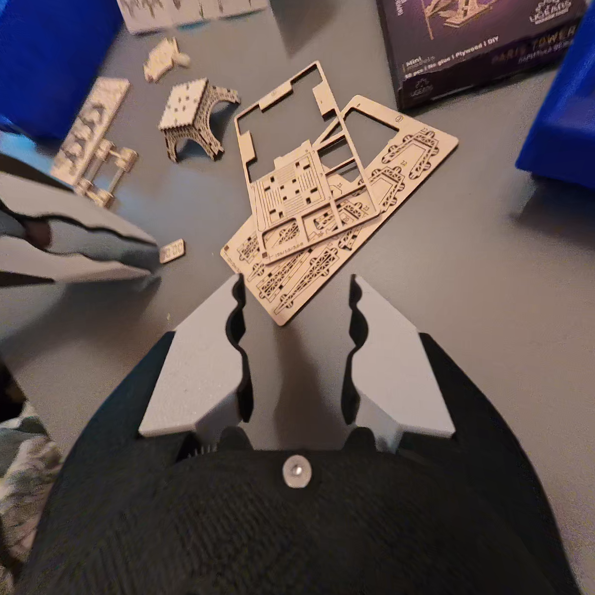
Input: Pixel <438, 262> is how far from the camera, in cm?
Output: 14.8 cm
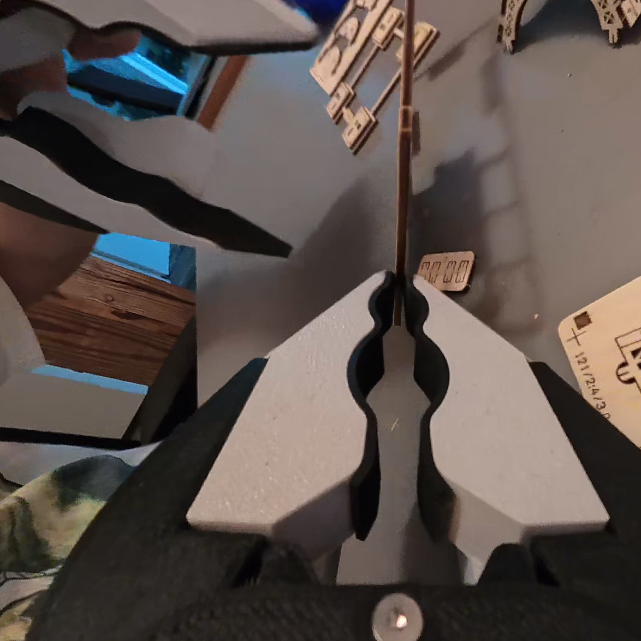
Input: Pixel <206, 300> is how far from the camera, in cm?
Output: 45.5 cm
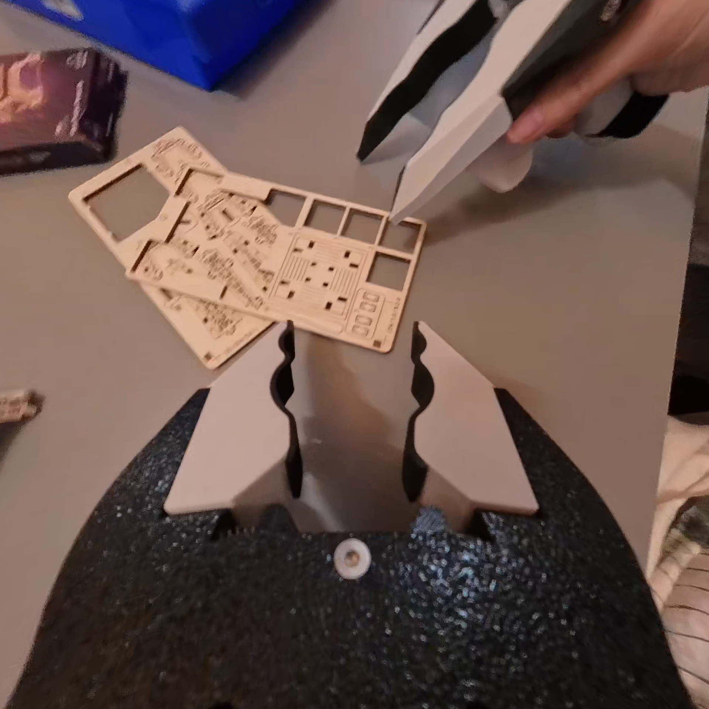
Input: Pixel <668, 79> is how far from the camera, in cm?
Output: 14.2 cm
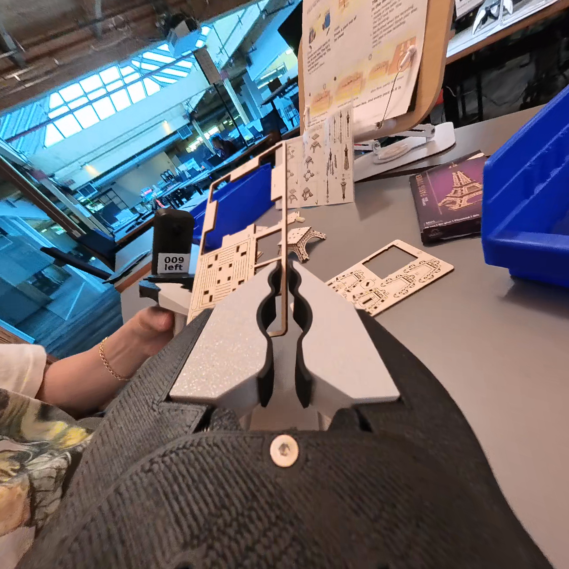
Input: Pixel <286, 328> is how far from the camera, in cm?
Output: 13.9 cm
